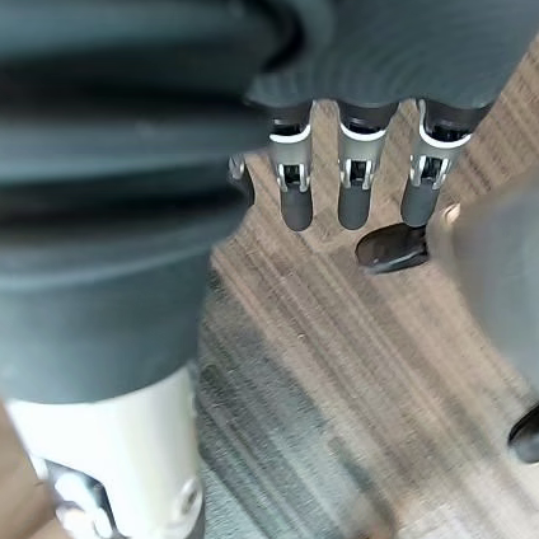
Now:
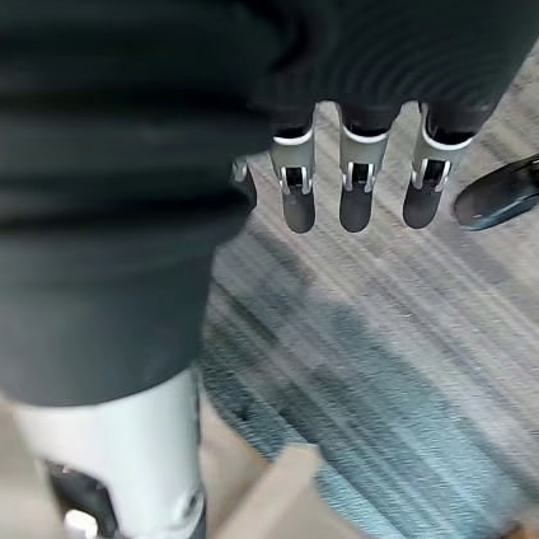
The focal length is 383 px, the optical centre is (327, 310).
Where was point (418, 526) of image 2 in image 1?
[279, 528]
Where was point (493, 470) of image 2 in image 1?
[353, 488]
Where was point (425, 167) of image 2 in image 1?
on the gripper
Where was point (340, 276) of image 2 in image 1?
[245, 289]
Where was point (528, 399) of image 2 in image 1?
[392, 430]
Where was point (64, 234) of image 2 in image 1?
on the gripper
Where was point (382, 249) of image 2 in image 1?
[288, 270]
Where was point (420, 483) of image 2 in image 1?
[286, 490]
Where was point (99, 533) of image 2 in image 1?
on the gripper
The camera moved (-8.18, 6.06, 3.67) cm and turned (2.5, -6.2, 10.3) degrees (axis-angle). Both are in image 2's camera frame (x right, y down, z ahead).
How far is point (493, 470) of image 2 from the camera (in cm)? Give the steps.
In image 1: (353, 488)
Lens distortion: small
With the camera's turn undone = (353, 488) rotated by (-2.5, 6.2, -10.3) degrees = (430, 500)
Shift in x = 430 - 493 = -63 px
Pixels from centre = 430 - 327 = 103 px
Depth = (focal length × move right - pixels from centre × move ahead) / shift = (383 × (-8.18) - 103 × 3.67) / (-63) = (-3132.94 - 378.01) / (-63) = -3510.95 / (-63) = 55.7 cm
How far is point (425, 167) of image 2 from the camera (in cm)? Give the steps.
In image 1: it moves with the camera, so can't triangulate
Depth by eye ≈ 13.7 cm
